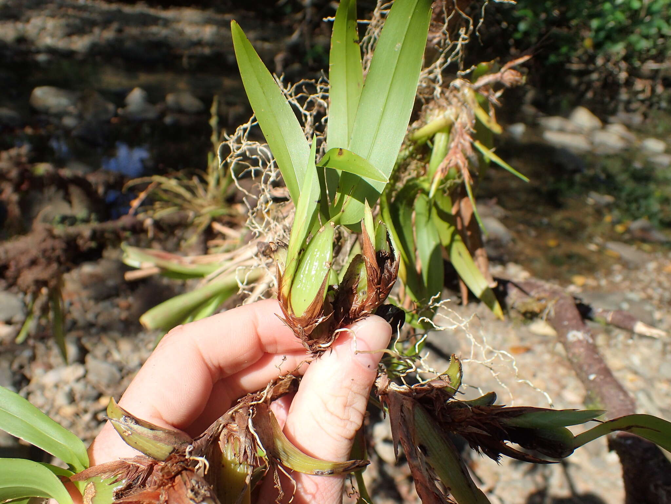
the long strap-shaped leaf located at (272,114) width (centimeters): 1.1
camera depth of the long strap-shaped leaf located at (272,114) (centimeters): 17.2
